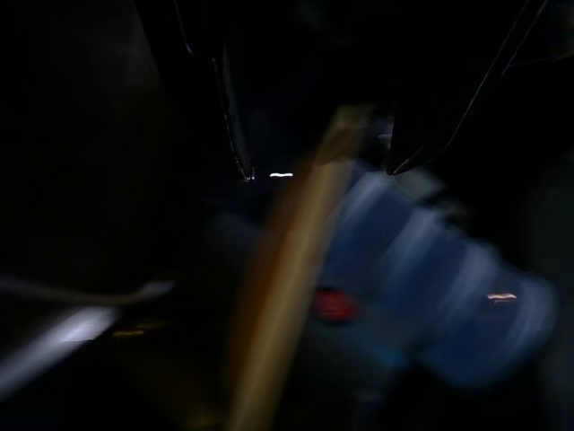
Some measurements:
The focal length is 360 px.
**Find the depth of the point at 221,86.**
0.072 meters.

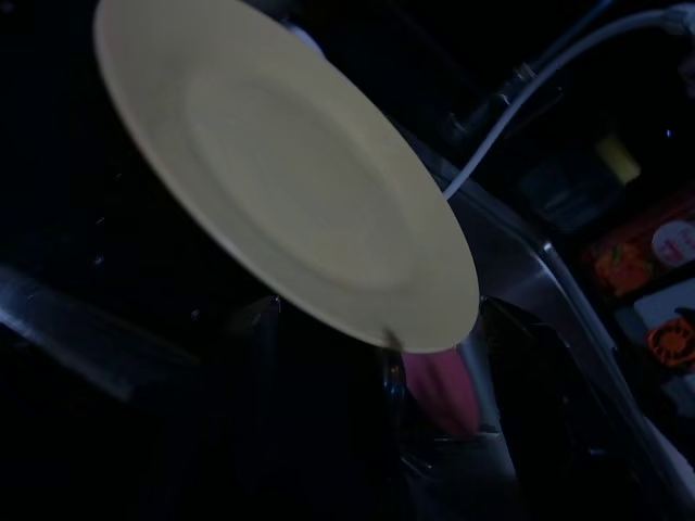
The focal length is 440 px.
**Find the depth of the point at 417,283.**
0.218 meters.

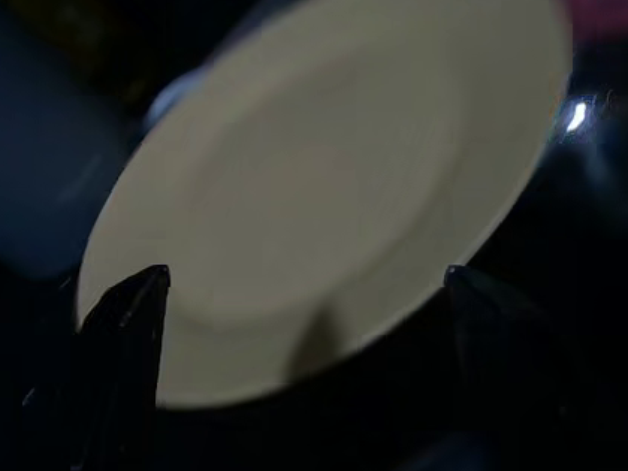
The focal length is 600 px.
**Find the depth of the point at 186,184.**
0.263 meters.

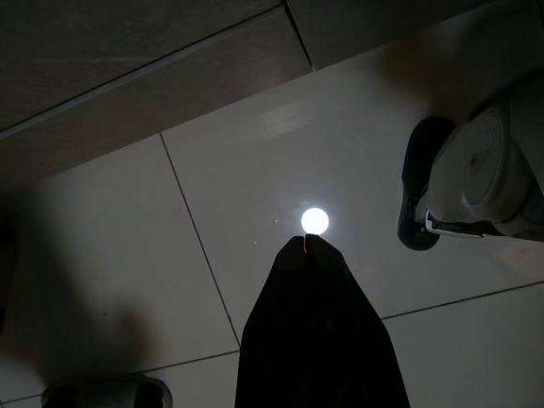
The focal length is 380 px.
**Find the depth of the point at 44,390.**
0.809 meters.

